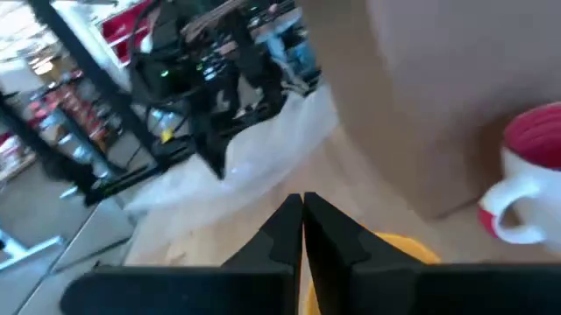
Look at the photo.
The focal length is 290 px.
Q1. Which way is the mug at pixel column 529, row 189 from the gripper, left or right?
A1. right

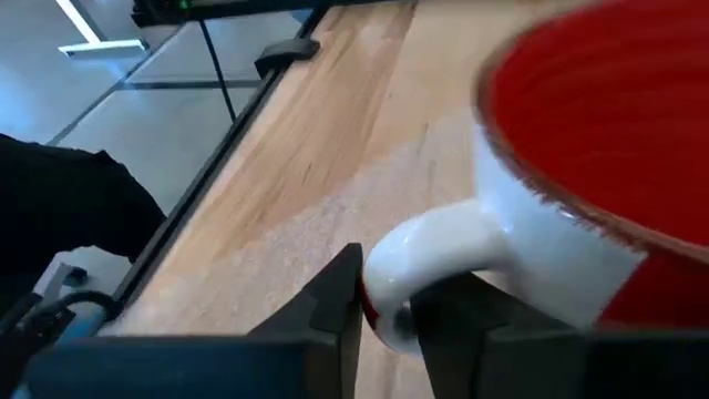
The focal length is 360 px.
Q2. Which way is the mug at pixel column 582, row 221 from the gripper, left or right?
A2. right

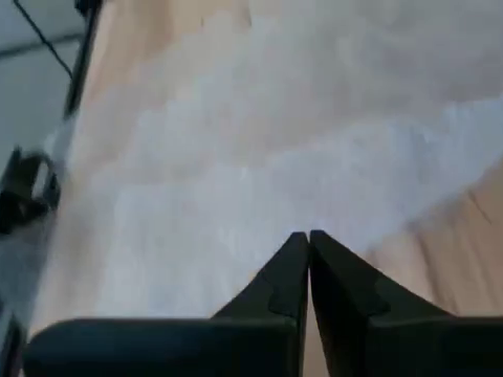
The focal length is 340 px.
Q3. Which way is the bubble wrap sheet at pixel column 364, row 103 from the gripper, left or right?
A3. right

